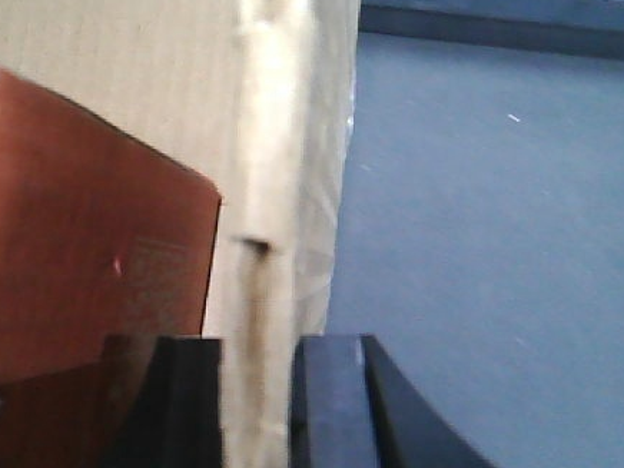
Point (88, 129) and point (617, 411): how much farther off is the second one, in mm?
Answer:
418 millimeters
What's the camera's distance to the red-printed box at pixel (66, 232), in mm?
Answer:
132 millimeters
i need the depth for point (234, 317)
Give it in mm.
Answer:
91 millimeters
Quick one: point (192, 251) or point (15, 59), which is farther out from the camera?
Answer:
point (15, 59)
